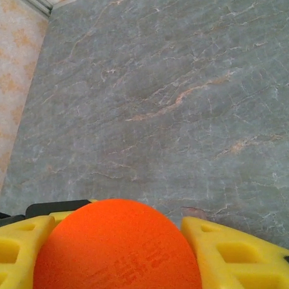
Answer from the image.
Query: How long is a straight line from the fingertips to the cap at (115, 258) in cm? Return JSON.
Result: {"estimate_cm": 2.4}
